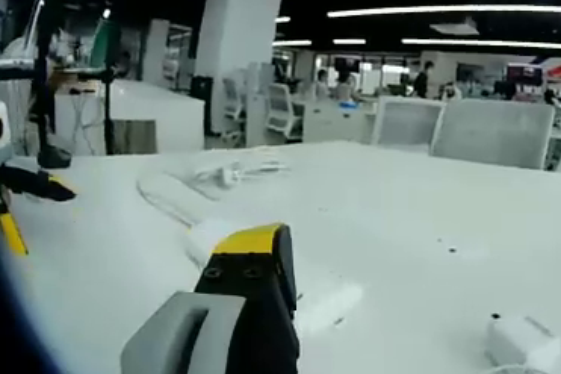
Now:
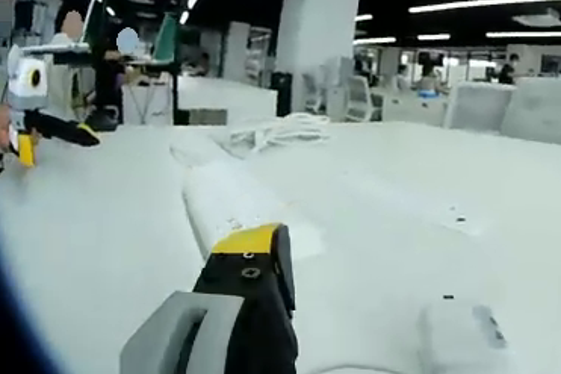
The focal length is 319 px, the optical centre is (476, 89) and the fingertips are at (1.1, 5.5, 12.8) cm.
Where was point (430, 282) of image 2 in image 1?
[461, 303]
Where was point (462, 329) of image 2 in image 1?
[526, 331]
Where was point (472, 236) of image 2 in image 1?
[471, 262]
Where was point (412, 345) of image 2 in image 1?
[479, 351]
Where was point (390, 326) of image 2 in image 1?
[452, 342]
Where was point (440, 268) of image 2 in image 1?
[462, 292]
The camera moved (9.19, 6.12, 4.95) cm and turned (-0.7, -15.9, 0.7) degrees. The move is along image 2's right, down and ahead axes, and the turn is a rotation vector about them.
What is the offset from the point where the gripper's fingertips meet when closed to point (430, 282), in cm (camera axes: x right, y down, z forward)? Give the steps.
In image 1: (461, 303)
Lens distortion: noticeable, but triangulation still works here
With the camera's turn undone = (461, 303) rotated by (0.7, 15.9, -0.7) degrees = (553, 303)
Disparity in x = 553 - 430 = 123 px
Pixels from centre = 553 - 476 = 77 px
Depth = (focal length * move right - pixels from centre * move ahead) / disparity = (319 * 9.19 - 77 * 4.95) / 123 = (2931.61 - 381.15) / 123 = 2550.46 / 123 = 20.7 cm
Right of the camera ≈ -3.5 cm
Down from the camera ≈ 14.5 cm
From the fingertips = (right, down, depth) - fingertips = (-3.5, 14.5, 20.7) - (1.1, 5.5, 12.8) = (-4.6, 9.0, 7.9) cm
Between the fingers? no
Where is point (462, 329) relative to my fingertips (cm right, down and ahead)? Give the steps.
In image 1: (526, 331)
Lens distortion: too large to triangulate
Estimated depth ≈ 11.3 cm
Right of the camera ≈ -0.6 cm
Down from the camera ≈ 10.7 cm
From the fingertips = (right, down, depth) - fingertips = (-0.6, 10.7, 11.3) - (1.1, 5.5, 12.8) = (-1.7, 5.2, -1.5) cm
Between the fingers? no
